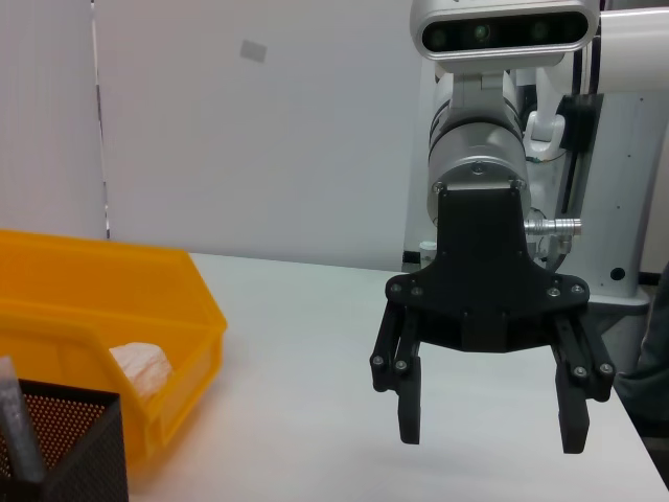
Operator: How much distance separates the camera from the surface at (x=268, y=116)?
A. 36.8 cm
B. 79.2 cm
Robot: B
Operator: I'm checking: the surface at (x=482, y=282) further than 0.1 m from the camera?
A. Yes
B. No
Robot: A
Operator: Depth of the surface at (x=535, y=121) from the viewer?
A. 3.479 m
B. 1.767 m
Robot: B
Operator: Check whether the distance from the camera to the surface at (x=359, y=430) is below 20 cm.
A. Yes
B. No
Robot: B
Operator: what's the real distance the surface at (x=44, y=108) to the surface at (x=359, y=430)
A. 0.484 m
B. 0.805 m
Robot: A
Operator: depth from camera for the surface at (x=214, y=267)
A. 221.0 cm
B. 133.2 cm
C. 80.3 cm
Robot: C
